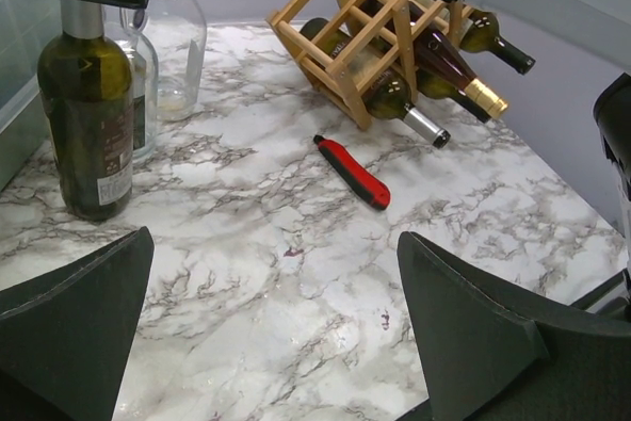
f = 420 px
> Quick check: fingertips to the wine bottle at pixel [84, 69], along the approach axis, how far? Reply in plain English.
Looking down the gripper's axis, the fingertips are behind the wine bottle at pixel [84, 69] by 19.9 cm.
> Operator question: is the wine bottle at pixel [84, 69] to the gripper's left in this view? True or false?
True
